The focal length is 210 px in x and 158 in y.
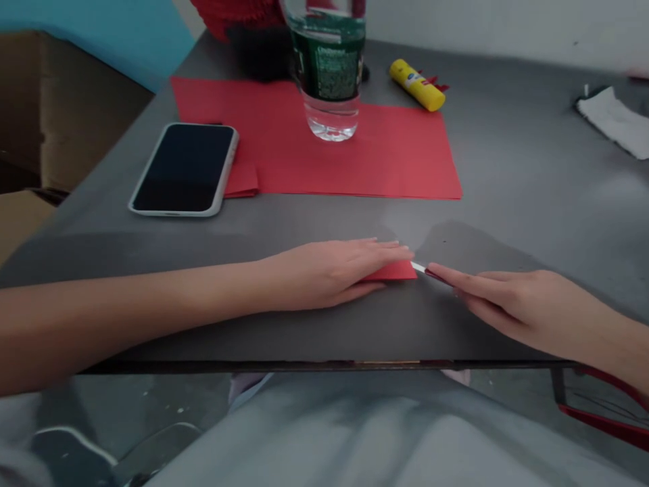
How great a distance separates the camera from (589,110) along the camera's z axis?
277 millimetres

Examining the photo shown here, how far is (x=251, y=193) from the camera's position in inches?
9.96

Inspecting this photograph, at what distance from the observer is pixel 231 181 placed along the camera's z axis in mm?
261

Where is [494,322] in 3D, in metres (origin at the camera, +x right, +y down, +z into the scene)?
(0.126, 0.078, 0.133)

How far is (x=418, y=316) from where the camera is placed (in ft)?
0.616

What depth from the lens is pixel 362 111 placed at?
0.305 metres

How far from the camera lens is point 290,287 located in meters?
0.156

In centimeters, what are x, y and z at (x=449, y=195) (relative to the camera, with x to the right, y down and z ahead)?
(15.8, -8.1, 24.0)

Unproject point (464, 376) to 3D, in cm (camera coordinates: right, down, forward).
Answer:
(27.8, 35.3, 37.0)

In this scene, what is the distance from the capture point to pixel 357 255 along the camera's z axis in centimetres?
16.7

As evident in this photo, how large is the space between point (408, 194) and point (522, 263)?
0.565 feet

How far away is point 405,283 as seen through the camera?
0.646 feet

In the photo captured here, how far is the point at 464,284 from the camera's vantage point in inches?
5.99
